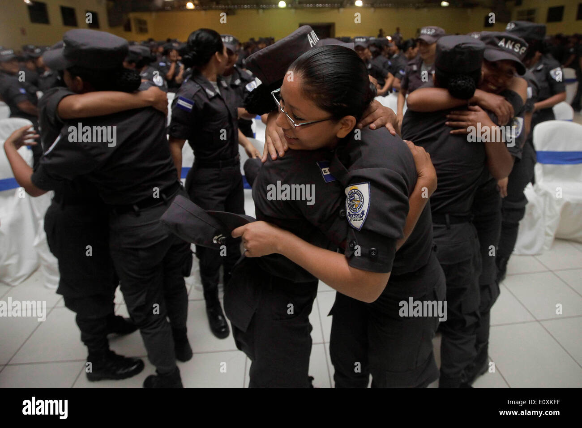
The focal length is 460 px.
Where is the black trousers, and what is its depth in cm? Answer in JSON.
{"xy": [488, 265], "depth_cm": 183.8}
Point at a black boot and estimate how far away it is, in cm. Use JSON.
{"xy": [112, 366], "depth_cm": 201.9}
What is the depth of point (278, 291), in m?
1.306
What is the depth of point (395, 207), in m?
1.012
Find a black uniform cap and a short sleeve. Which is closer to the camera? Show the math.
Black uniform cap: pixel (201, 223), depth ≈ 125.3 cm
Short sleeve: pixel (185, 113), depth ≈ 208.8 cm
Depths: 125.3 < 208.8
Closer: black uniform cap
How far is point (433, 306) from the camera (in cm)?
132.8
